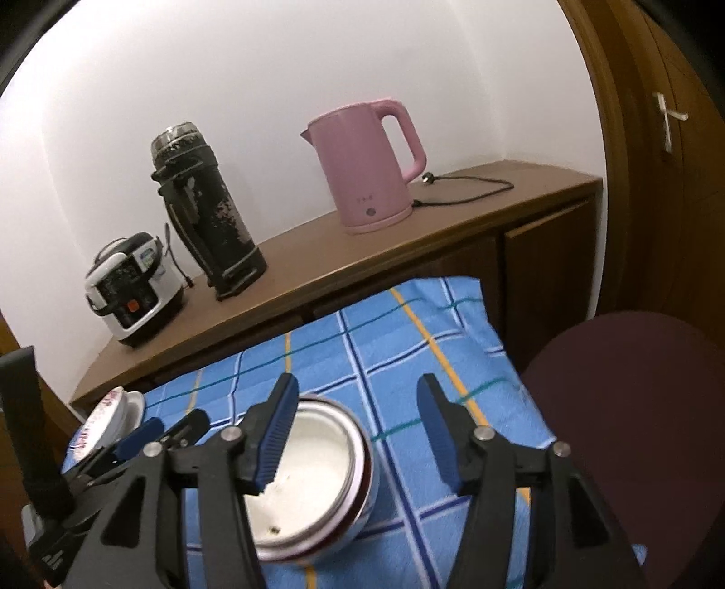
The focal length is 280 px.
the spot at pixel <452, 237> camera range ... 0.398 meters
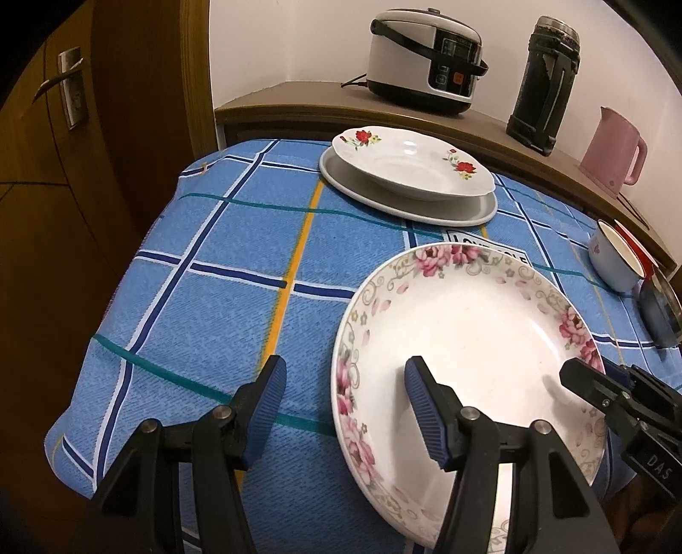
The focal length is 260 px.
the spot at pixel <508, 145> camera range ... 0.317 meters
